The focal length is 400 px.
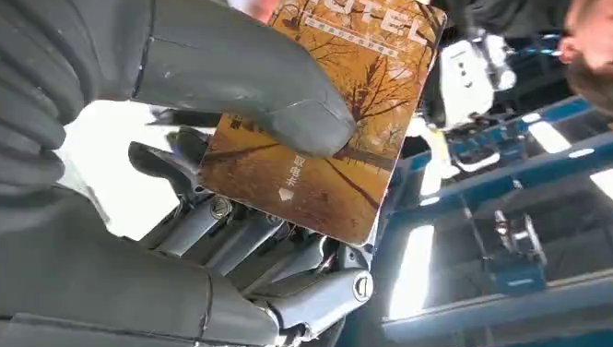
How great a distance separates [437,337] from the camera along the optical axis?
2.389m

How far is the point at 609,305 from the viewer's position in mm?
1987

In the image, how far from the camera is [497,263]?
2039mm

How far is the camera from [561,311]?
6.688ft

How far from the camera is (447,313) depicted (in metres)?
2.265

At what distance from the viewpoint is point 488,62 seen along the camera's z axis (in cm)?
204.8

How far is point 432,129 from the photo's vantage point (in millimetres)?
2005
